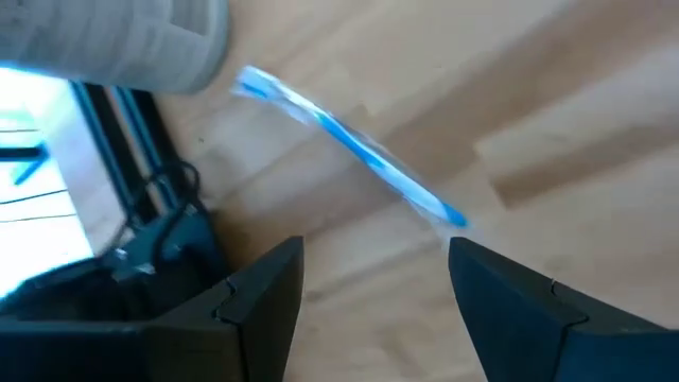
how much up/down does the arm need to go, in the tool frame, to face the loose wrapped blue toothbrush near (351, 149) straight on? 4 millimeters up
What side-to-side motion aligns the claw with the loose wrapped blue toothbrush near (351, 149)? 4 millimeters left
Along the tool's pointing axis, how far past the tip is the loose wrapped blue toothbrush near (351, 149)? Approximately 135 millimeters
